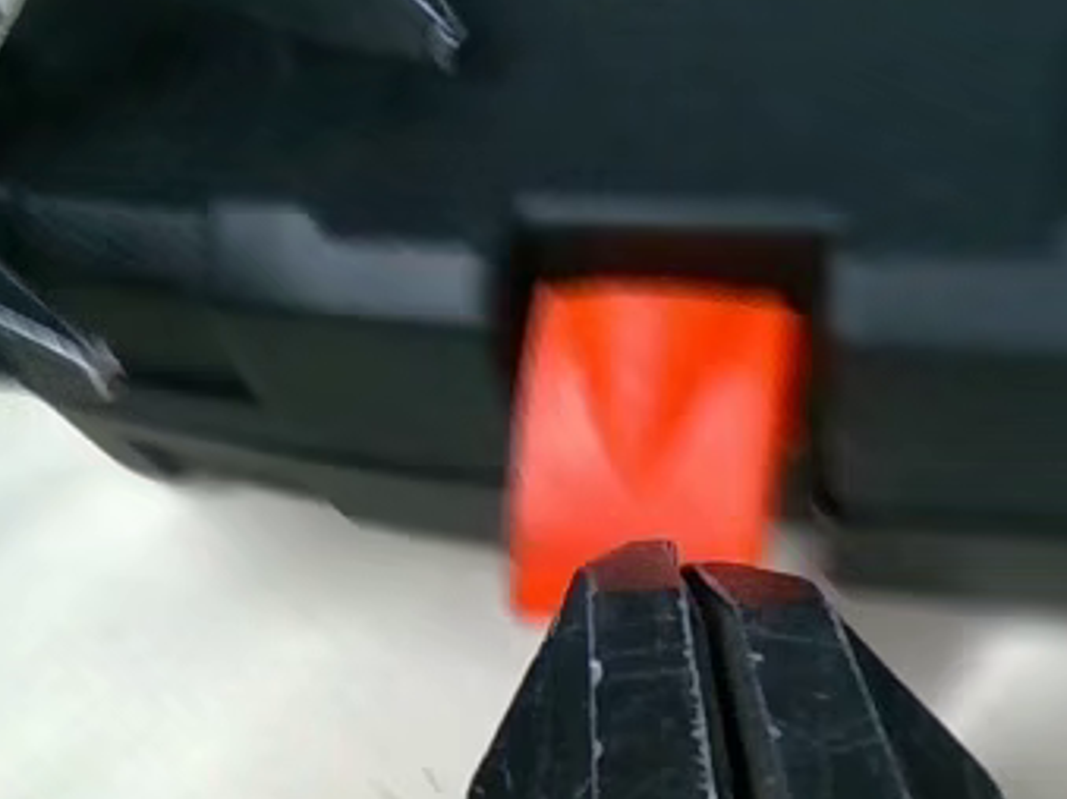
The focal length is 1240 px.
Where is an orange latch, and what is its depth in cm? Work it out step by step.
Location: (656, 385)
Edge pixels: (515, 436), (781, 468)
Size in the image = √((781 - 515)² + (468 - 436)²) = 268 px
Real size ≈ 2.8 cm
Distance from the camera = focal length · real size / size in the image = 1240 · 2.8 / 268 = 13.0 cm
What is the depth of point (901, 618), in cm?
15.8
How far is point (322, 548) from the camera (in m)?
0.183
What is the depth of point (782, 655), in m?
0.086
